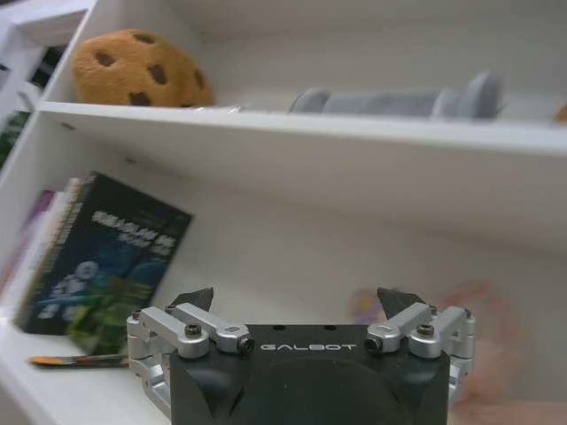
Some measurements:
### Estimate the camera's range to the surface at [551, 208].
25.7 cm.

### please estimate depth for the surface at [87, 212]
53.8 cm.

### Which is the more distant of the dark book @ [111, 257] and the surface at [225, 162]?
The dark book @ [111, 257].

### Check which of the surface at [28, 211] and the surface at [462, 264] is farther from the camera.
The surface at [28, 211].

